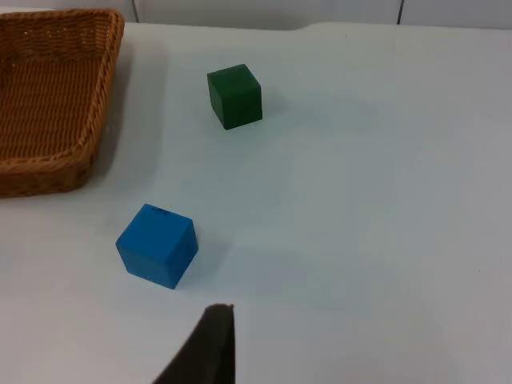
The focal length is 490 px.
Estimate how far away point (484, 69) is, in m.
0.63
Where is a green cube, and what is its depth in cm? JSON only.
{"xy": [235, 90], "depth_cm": 54.4}
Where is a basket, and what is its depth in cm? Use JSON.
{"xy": [58, 54], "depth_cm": 66.3}
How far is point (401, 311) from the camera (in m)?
0.42
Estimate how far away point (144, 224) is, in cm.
43.3
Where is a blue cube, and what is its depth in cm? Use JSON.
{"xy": [157, 247], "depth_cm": 41.7}
